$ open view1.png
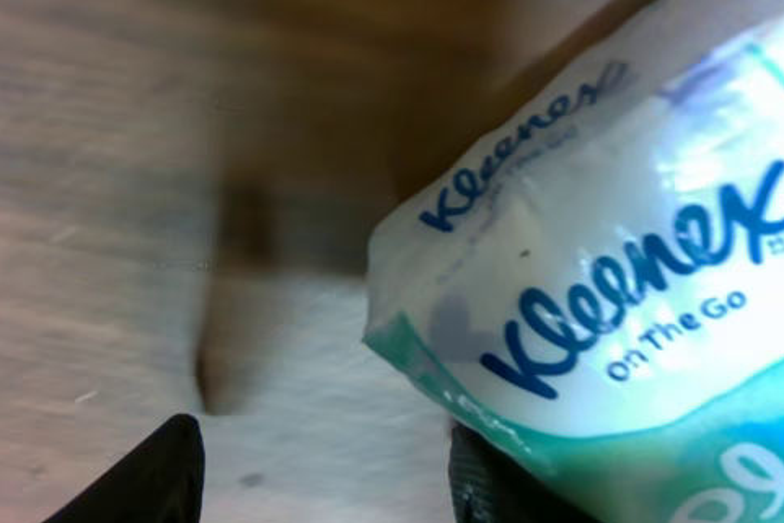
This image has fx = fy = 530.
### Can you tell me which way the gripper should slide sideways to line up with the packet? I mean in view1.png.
Right.

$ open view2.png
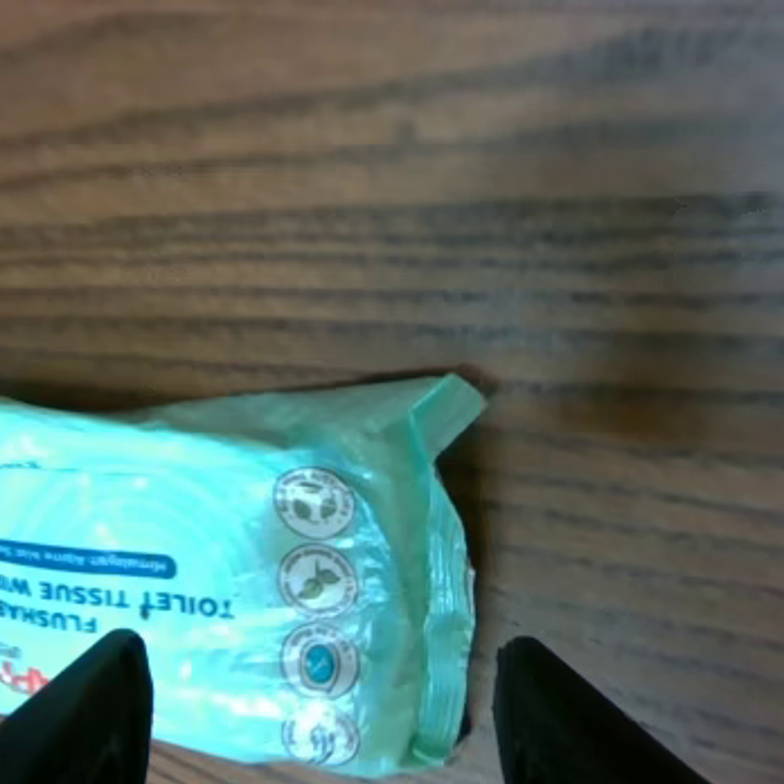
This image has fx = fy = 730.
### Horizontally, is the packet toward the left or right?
Left.

